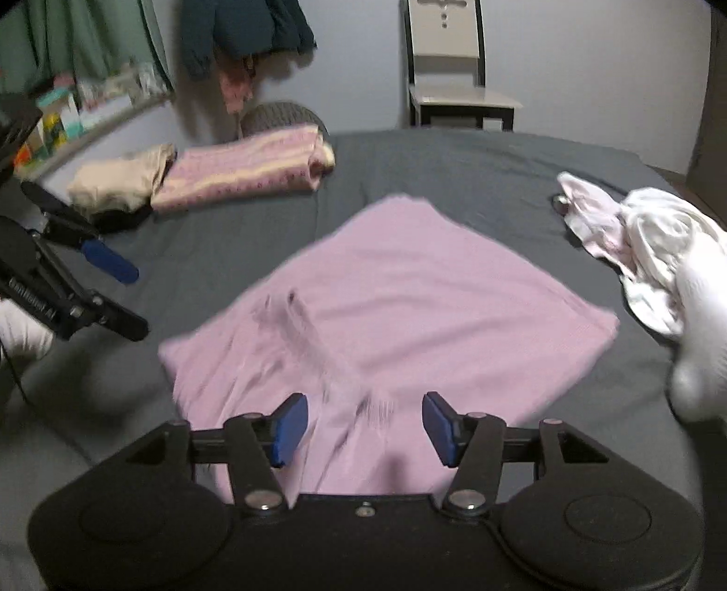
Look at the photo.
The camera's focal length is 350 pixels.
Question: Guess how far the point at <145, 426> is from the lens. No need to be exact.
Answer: 9 inches

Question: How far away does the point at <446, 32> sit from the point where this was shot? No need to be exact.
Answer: 48 inches

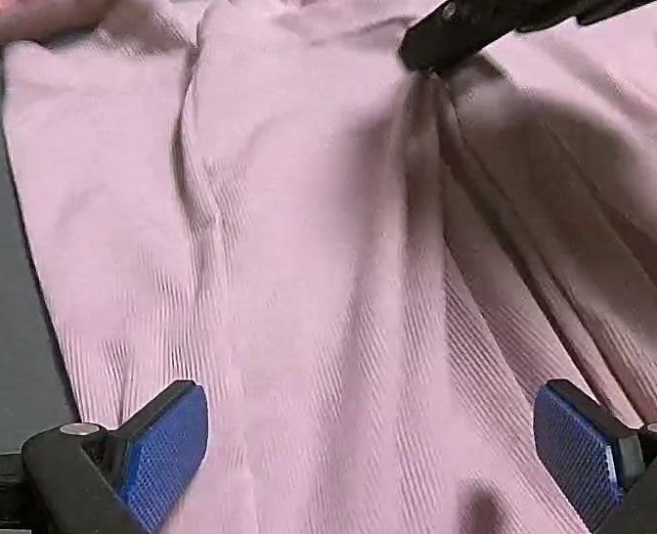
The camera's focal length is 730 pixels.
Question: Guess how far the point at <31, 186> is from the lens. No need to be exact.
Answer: 9 inches

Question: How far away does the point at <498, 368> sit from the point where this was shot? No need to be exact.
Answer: 8 inches

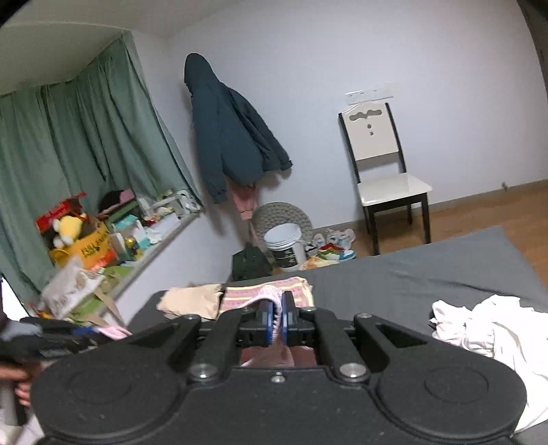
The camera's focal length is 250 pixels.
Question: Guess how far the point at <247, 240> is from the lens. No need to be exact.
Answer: 86 inches

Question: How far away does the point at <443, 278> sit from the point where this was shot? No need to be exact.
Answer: 24 inches

